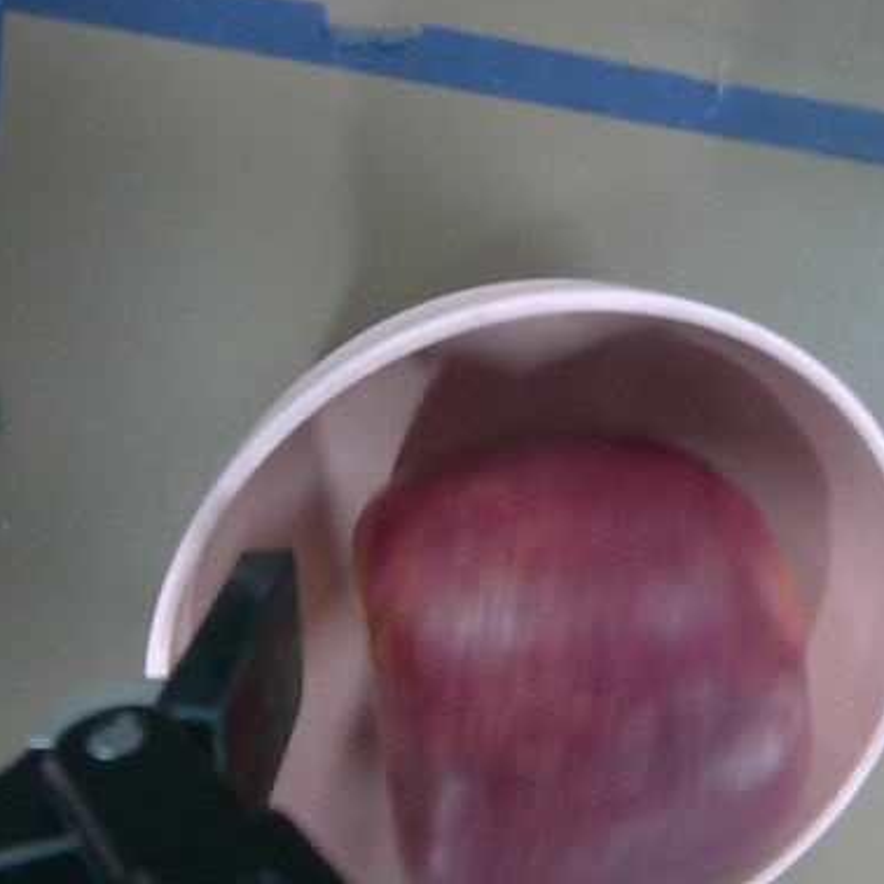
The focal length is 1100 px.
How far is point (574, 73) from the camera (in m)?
0.194
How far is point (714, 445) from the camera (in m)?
0.197
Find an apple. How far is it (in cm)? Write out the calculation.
Position in the image: (581, 609)
Edges: (373, 673), (803, 652)
Size in pixels = sqrt((803 - 373)^2 + (673 - 652)^2) = 431 px
Actual size: about 6.4 cm
Distance from the camera = focal length * actual size / size in pixels = 1100 * 6.4 / 431 = 16.3 cm
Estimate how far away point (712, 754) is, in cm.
15.8
